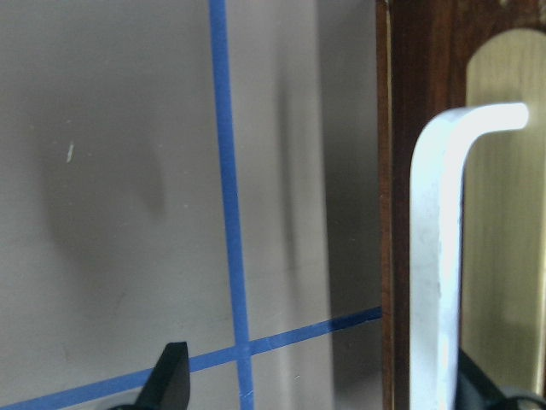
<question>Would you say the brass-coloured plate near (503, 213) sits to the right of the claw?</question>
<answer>yes</answer>
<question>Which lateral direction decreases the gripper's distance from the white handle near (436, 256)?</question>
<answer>right</answer>
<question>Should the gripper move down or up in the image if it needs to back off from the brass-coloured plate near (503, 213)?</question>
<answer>down</answer>
